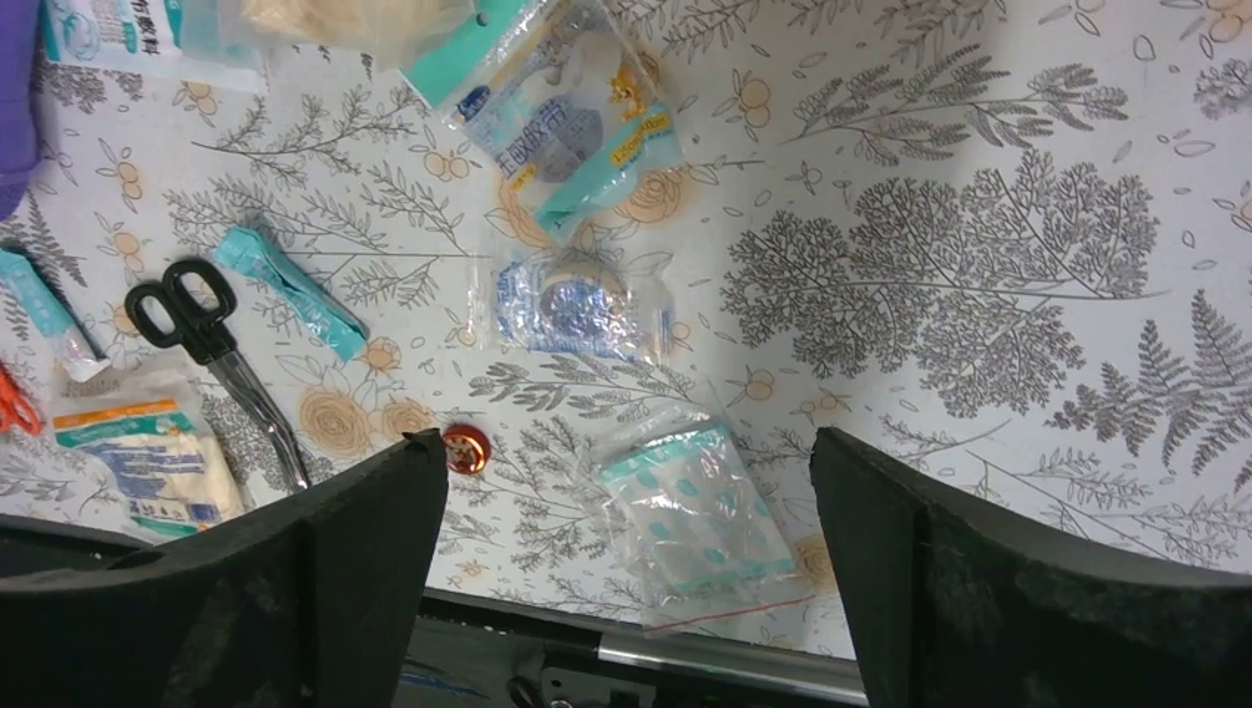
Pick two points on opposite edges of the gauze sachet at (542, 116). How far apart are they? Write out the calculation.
True size ~ 6.5 cm
Edges: (494, 160), (623, 43)
Apparent size = sqrt((623 - 494)**2 + (160 - 43)**2) = 174 px
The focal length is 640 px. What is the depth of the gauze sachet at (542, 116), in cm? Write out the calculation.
Depth = focal length * true size / apparent size = 640 * 6.5 / 174 = 23.9 cm
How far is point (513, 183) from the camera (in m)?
0.246
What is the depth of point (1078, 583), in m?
0.060
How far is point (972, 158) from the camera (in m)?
0.225
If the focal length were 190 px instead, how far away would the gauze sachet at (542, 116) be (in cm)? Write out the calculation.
Depth = focal length * true size / apparent size = 190 * 6.5 / 174 = 7.1 cm
